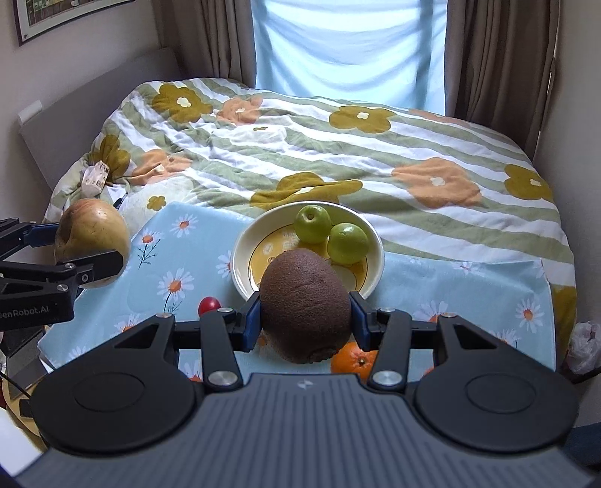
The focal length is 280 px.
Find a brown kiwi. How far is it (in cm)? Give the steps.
Location: (305, 304)
Edge pixels: (261, 308), (349, 302)
Size in the image = sqrt((349 - 261)**2 + (308 - 302)**2) = 88 px
True size ~ 3.9 cm
Depth = focal length * true size / size in the image = 280 * 3.9 / 88 = 12.4 cm
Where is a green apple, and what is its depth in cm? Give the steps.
Location: (349, 243)
Edge pixels: (344, 265), (353, 224)
Size in the image = sqrt((353 - 344)**2 + (265 - 224)**2) = 42 px
True size ~ 5.4 cm
Depth = focal length * true size / size in the image = 280 * 5.4 / 42 = 36.0 cm
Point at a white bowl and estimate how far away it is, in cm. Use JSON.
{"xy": [278, 217], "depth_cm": 42.1}
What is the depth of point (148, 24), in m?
1.17
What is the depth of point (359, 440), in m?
0.04
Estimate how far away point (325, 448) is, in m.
0.04
